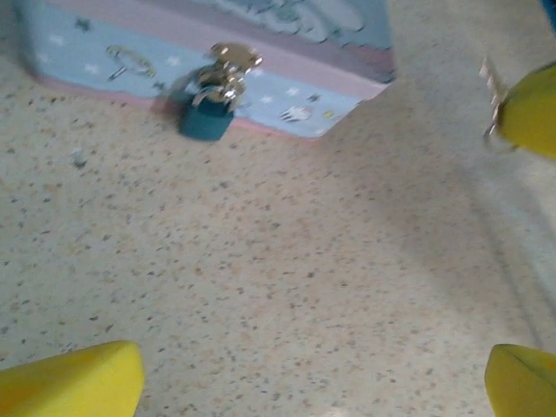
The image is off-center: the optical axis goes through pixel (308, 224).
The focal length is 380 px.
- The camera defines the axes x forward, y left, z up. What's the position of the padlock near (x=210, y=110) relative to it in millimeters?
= [193, 51, 59]
